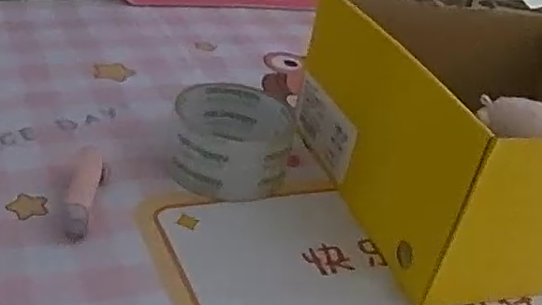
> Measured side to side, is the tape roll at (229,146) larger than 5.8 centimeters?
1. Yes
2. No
1. Yes
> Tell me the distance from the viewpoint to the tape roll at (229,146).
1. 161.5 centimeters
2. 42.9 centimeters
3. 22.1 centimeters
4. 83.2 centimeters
2. 42.9 centimeters
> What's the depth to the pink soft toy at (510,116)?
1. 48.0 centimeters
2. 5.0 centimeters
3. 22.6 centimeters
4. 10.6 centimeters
1. 48.0 centimeters
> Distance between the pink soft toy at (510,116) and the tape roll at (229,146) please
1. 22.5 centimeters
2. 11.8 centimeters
1. 22.5 centimeters
